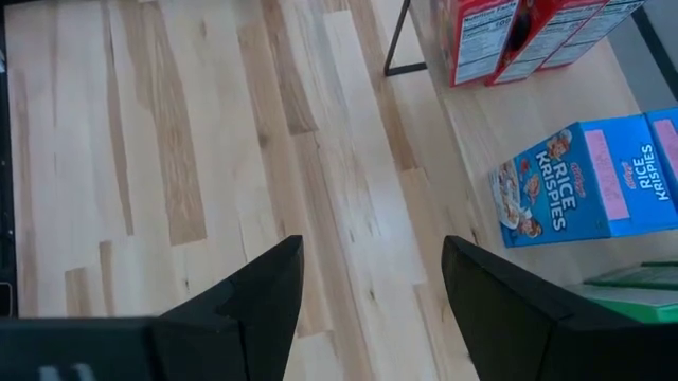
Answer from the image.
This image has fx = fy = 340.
> How far is the point at column 650, row 192 from where the picture was taken? No need to be exact. Reply in plain English.
Maybe 196 millimetres.
> How far is the point at column 589, row 43 from where the picture was taken? No need to be exact. Reply in plain English.
Maybe 311 millimetres.
> How far is the point at column 384, row 131 from where the picture was taken? No need to be exact. Reply in plain English.
Maybe 487 millimetres.
> How far is the point at column 131, row 307 from where the picture was taken? No need to be exact. Reply in plain English.
Maybe 418 millimetres.
> How far is the point at column 464, row 114 from where the picture was taken? No need to be exact. Reply in plain English.
Maybe 336 millimetres.
> How far is the point at column 604, row 213 from where the picture was taken? No need to be exact. Reply in plain English.
Maybe 194 millimetres.
